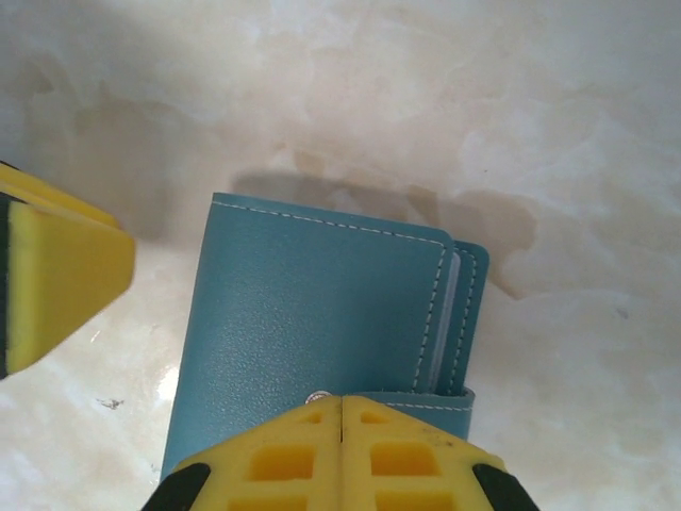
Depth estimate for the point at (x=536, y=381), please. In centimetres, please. 12.4 cm
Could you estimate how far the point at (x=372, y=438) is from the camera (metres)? 0.071 m
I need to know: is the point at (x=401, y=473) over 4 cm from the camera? yes
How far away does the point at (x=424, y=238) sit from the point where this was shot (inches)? 4.3 in
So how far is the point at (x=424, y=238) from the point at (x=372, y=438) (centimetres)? 5.4 cm
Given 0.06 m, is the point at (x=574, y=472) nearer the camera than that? no
